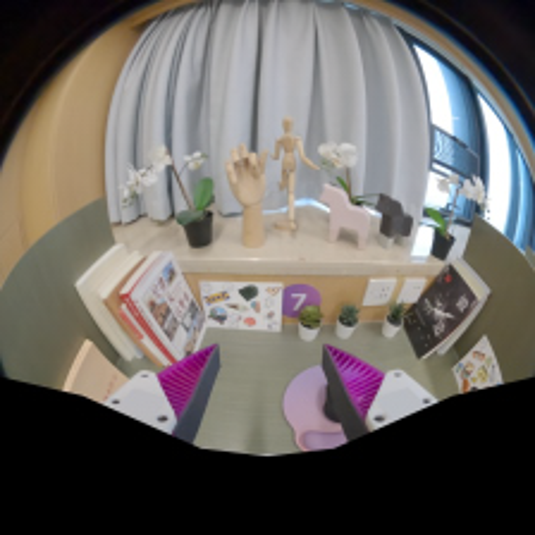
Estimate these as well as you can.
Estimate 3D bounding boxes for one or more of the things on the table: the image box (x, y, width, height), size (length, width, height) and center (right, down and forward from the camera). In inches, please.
small potted succulent: [299, 306, 23, 36]; [2.2, 1.7, 3.7]; [4.3, 5.9, 20.6] in
small potted succulent: [334, 306, 24, 33]; [2.1, 1.4, 3.7]; [8.3, 6.0, 20.4] in

